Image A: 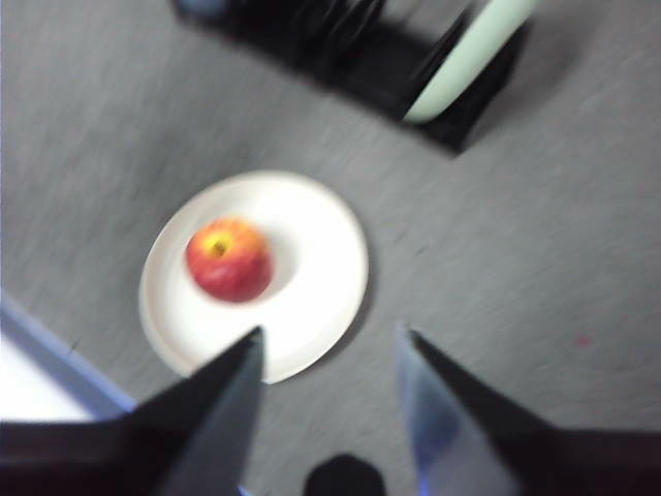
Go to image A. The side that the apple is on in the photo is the left.
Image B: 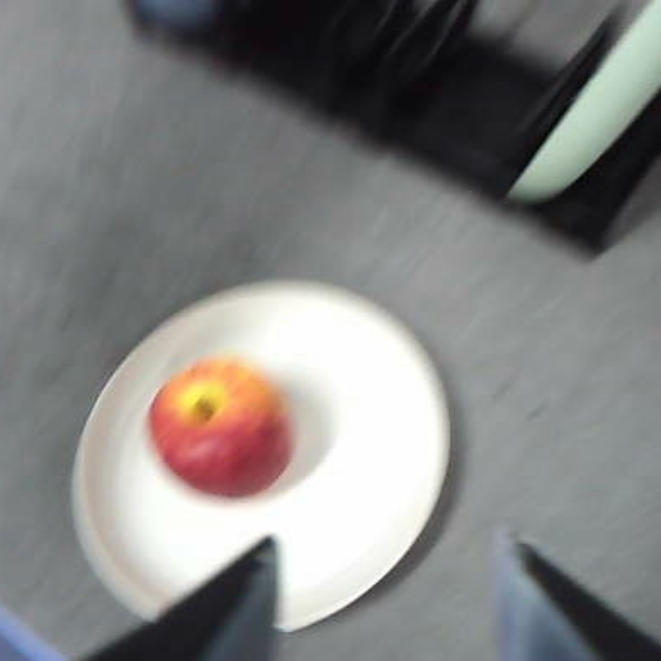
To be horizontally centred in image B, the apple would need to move right.
